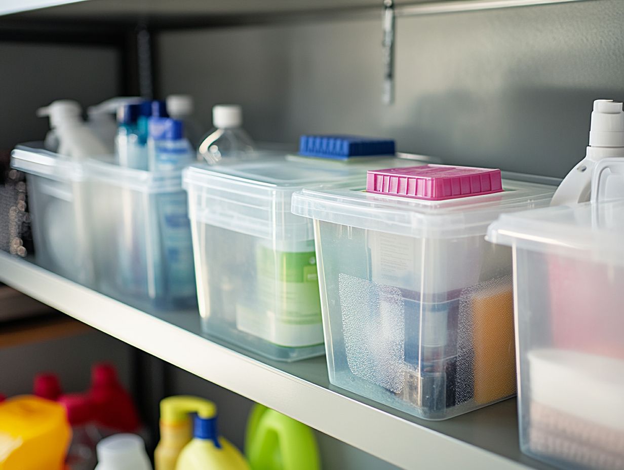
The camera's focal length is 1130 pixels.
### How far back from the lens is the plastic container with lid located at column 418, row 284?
95.0 centimeters

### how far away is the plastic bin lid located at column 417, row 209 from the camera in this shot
94.1 centimeters

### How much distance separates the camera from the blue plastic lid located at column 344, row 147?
120.9 centimeters

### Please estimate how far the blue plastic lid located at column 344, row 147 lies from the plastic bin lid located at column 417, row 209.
28.2 centimeters

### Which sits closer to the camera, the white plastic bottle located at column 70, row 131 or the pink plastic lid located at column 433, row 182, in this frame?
the pink plastic lid

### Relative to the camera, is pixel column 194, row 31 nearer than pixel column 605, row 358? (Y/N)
N

